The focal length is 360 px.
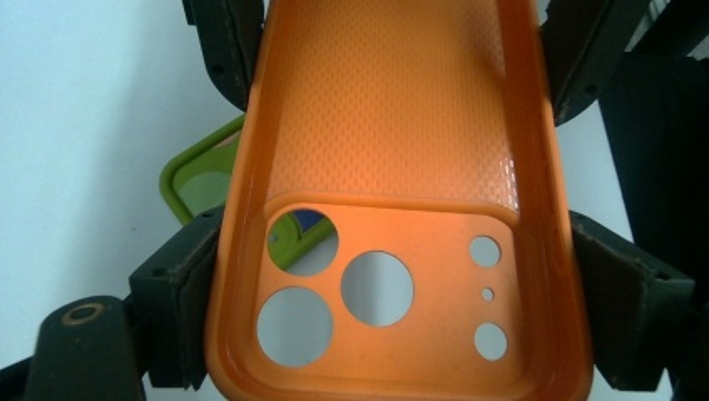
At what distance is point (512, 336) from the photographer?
0.07 m

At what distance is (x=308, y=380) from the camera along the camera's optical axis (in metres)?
0.07

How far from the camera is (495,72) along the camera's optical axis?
3.79 inches

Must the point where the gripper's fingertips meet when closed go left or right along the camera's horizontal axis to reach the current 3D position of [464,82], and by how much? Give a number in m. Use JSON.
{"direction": "right", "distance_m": 0.020}

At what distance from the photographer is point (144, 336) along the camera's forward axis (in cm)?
6.0

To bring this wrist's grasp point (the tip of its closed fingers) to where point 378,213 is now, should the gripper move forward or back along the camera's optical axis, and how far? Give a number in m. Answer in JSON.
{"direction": "back", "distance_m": 0.031}

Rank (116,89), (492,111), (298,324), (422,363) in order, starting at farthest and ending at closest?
(116,89)
(298,324)
(492,111)
(422,363)

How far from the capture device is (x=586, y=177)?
0.21 meters

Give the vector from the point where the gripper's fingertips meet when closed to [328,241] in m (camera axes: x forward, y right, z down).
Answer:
(0.068, -0.023, 0.013)

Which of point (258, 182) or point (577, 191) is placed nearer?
point (258, 182)

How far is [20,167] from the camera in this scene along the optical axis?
18.0 centimetres

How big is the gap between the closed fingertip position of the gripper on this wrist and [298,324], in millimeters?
82

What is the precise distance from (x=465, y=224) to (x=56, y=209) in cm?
19.4

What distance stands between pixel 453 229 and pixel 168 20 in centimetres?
22.2

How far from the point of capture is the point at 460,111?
9.4 centimetres

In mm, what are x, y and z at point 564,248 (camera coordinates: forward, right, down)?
(74, 43, 10)

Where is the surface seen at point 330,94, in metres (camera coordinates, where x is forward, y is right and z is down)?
(0.094, -0.006, -0.028)

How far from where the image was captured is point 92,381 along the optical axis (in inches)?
1.82

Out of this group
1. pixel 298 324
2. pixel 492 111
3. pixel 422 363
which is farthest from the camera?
pixel 298 324

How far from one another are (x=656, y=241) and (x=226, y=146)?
0.33 metres

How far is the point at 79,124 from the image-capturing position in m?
0.19

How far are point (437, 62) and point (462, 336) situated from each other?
0.07m

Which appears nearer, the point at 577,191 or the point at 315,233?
the point at 315,233

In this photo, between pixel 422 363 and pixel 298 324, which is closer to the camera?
pixel 422 363

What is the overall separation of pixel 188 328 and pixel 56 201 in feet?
0.54

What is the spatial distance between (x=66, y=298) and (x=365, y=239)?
161mm

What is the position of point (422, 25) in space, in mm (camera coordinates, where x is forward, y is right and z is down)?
(105, 20, -51)
